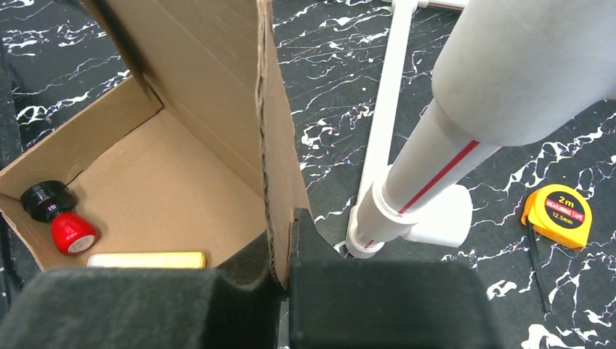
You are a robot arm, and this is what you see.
right or left: gripper position relative to the box at (172, 158) in the photo?
Answer:
Right
Which sideways direction, as seen in the image, moves the gripper away from the yellow tape measure?
Answer:
Left
